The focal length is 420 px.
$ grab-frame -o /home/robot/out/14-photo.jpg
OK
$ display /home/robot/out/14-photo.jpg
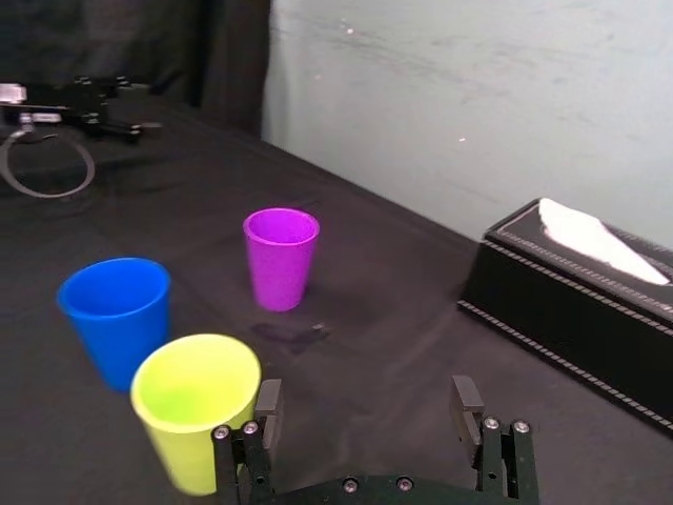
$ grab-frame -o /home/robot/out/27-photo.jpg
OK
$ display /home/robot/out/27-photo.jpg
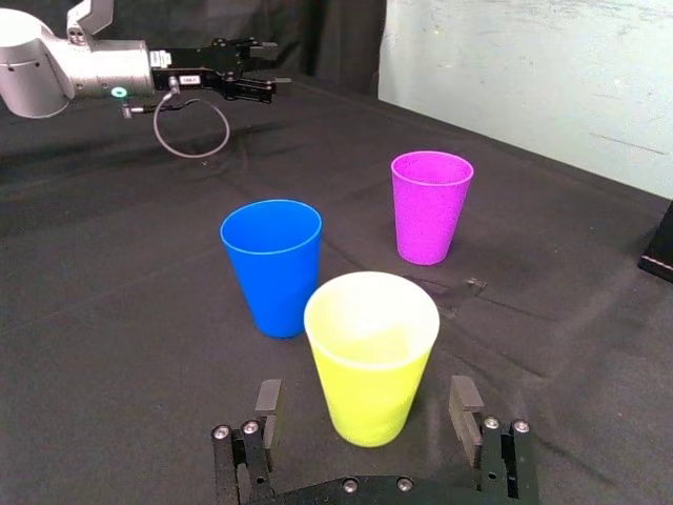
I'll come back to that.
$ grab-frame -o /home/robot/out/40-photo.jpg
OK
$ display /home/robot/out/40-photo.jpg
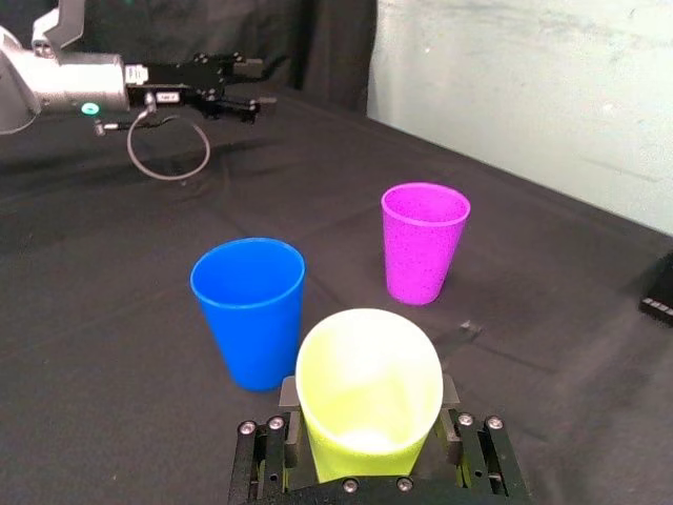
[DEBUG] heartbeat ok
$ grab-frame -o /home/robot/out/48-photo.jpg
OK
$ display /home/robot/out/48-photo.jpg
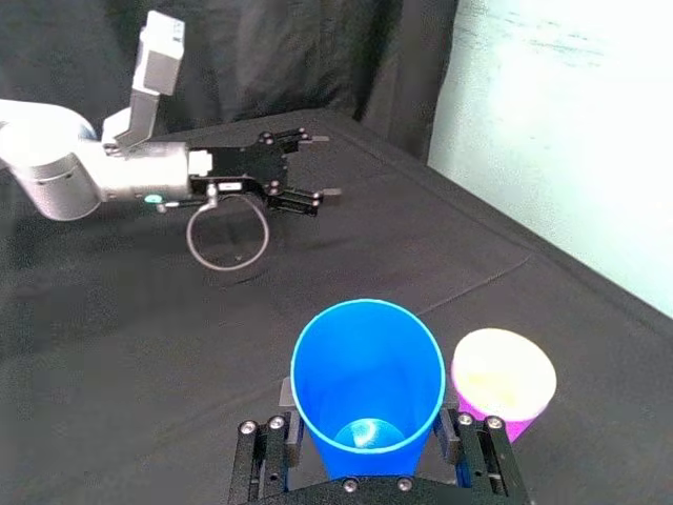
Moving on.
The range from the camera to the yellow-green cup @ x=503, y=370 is 10.8 in.
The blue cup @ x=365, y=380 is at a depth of 7.6 in.
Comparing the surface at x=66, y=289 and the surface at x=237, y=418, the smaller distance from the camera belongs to the surface at x=237, y=418.
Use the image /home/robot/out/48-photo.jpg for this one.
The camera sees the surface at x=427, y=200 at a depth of 23.8 in.
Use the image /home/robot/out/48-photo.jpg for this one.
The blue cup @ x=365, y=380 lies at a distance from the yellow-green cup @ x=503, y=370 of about 5.0 in.
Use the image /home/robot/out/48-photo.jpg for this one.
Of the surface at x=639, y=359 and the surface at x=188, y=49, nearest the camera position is the surface at x=639, y=359.
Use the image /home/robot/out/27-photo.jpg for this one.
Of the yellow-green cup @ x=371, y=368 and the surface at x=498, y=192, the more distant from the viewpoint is the surface at x=498, y=192.
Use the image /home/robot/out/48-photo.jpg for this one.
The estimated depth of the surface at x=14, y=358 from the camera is 14.9 in.
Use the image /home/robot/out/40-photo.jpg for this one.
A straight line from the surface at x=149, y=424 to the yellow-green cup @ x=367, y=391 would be 5.7 in long.
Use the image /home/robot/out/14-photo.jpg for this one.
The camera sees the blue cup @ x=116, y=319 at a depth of 9.8 in.
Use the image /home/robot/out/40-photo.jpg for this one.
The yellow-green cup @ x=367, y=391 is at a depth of 7.3 in.
